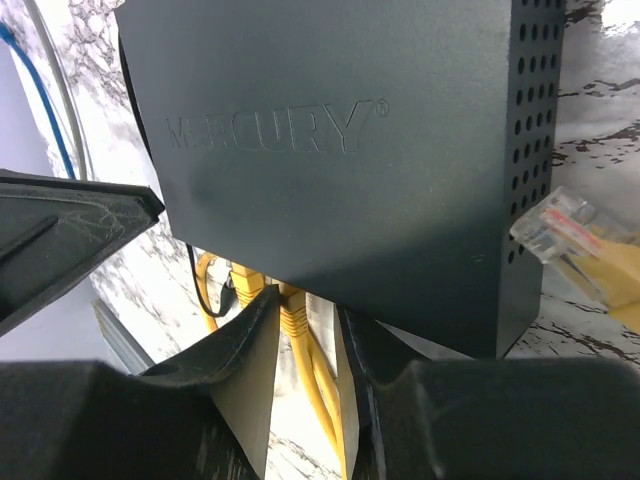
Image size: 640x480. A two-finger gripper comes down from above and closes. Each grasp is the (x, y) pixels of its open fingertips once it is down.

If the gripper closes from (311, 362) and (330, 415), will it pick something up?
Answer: No

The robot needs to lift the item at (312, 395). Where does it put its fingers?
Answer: [[293, 366], [352, 412]]

